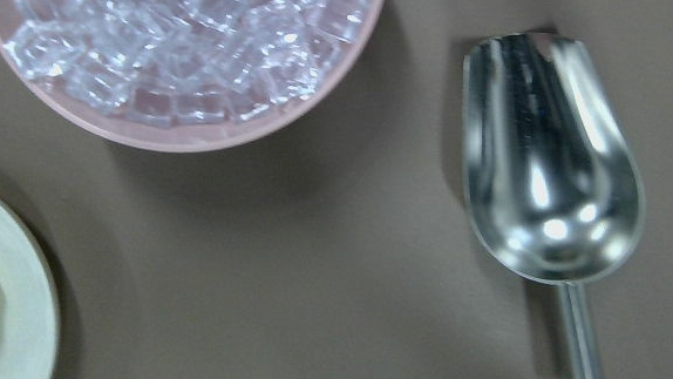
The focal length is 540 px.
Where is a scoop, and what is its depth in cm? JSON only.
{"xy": [553, 190], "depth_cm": 31.4}
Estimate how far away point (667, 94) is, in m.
0.346
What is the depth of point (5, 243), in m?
0.349
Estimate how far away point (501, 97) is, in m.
0.324
